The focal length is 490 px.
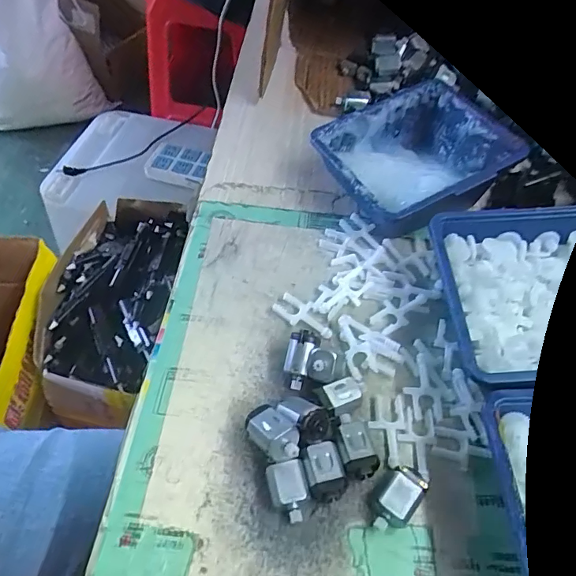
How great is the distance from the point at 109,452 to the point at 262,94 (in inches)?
13.11

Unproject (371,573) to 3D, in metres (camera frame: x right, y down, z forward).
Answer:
(0.039, 0.135, 0.232)

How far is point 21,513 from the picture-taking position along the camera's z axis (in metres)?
0.301

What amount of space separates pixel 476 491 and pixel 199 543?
5.69 inches

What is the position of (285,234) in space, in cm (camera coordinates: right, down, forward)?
(-0.2, -4.0, 36.9)

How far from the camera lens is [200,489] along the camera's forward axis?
0.821 feet

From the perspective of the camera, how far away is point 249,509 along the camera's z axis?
0.246 metres

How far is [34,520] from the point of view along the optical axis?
29.9cm

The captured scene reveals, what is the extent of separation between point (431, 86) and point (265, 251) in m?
0.188

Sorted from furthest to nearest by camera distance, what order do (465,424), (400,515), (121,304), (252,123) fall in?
(121,304) → (252,123) → (465,424) → (400,515)

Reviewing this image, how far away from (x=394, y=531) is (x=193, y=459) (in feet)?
0.354

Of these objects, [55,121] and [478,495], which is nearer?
[478,495]

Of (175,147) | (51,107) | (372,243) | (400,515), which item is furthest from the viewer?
(51,107)

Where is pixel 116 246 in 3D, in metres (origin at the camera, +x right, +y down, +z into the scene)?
(-0.247, -0.060, 0.706)

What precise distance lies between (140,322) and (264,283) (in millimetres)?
334

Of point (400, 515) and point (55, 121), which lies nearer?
point (400, 515)

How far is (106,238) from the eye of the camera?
753 mm

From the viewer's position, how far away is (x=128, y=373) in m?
0.590

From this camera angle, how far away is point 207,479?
9.99 inches

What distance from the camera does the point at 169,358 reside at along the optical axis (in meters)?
0.297

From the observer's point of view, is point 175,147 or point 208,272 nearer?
point 208,272

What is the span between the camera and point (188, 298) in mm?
322

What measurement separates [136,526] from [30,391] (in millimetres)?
473
